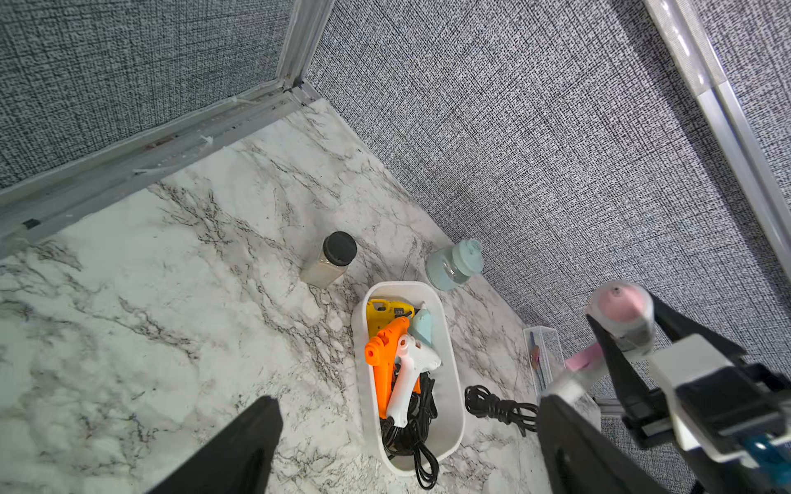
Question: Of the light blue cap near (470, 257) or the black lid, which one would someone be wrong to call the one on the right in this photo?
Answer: The black lid.

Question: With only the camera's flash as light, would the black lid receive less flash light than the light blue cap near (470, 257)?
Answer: No.

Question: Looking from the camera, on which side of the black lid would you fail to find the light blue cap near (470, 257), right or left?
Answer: Left.

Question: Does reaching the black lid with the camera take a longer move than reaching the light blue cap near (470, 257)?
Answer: No.

